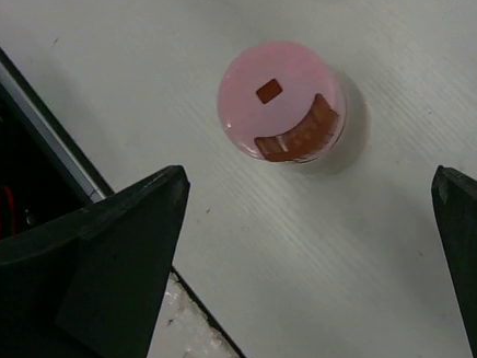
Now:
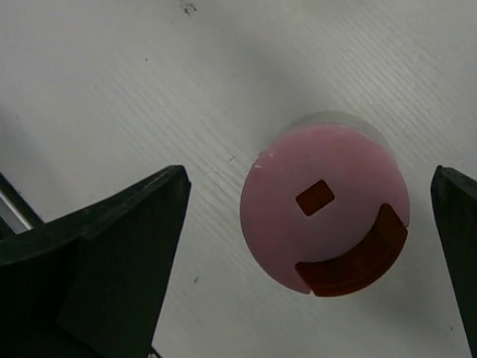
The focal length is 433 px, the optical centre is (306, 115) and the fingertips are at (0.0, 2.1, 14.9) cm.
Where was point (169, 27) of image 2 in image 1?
[192, 7]
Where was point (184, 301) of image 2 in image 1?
[199, 228]
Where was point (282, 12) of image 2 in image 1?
out of view
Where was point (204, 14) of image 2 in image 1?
out of view
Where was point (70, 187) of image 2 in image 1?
[116, 139]
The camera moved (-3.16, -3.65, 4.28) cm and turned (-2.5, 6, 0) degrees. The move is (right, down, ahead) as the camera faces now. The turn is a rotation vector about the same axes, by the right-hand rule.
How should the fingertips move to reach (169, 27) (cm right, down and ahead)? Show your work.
Same point in image 1: (192, 7)
Lens distortion: small
Corrected for the turn = (192, 7) rotated by (2.5, -6, 0) degrees = (140, -17)
Disparity in y = -17 - 27 = -44 px
Pixels from centre = -17 - 115 = -132 px
Depth = (focal length * move down - pixels from centre * move ahead) / disparity = (433 * (-3.65) - (-132) * 4.28) / (-44) = (-1580.45 - (-564.96)) / (-44) = -1015.49 / (-44) = 23.1 cm
Right of the camera = (x - centre x) * depth / focal length = (169 - 306) * 23.1 / 433 = -7.3 cm
Down from the camera = (y - centre y) * depth / focal length = (27 - 115) * 23.1 / 433 = -4.7 cm
From the fingertips = (right, down, depth) - fingertips = (-7.3, -4.7, 23.1) - (0.0, 2.1, 14.9) = (-7.3, -6.8, 8.2) cm
Would closing now pinch that exact spot? no
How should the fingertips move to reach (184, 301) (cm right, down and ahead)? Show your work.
Same point in image 1: (199, 228)
Lens distortion: small
Corrected for the turn = (199, 228) rotated by (2.5, -6, 0) degrees = (151, 211)
Disparity in y = 211 - 301 = -90 px
Pixels from centre = 211 - 115 = 96 px
Depth = (focal length * move down - pixels from centre * move ahead) / disparity = (433 * (-3.65) - 96 * 4.28) / (-90) = (-1580.45 - 410.88) / (-90) = -1991.33 / (-90) = 22.1 cm
Right of the camera = (x - centre x) * depth / focal length = (184 - 306) * 22.1 / 433 = -6.2 cm
Down from the camera = (y - centre y) * depth / focal length = (301 - 115) * 22.1 / 433 = 9.5 cm
From the fingertips = (right, down, depth) - fingertips = (-6.2, 9.5, 22.1) - (0.0, 2.1, 14.9) = (-6.2, 7.4, 7.2) cm
Would closing now pinch that exact spot? no
